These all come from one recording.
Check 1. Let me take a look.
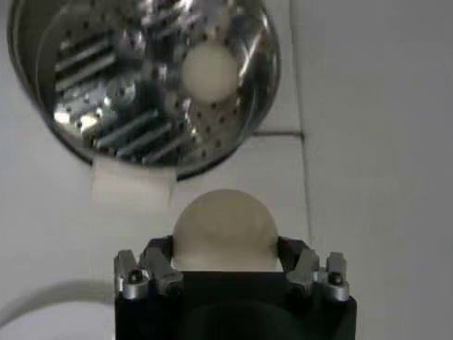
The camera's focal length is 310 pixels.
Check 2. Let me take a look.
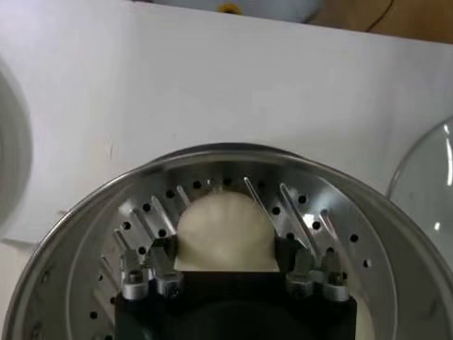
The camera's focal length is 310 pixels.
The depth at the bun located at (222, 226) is 22.9 centimetres.
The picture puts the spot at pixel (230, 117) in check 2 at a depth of 39.2 centimetres.
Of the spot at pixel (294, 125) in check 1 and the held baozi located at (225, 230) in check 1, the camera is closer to the held baozi located at (225, 230) in check 1.
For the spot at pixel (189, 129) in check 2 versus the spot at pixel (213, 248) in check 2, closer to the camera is the spot at pixel (213, 248) in check 2.
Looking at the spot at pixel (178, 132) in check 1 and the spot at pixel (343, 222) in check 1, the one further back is the spot at pixel (343, 222) in check 1.
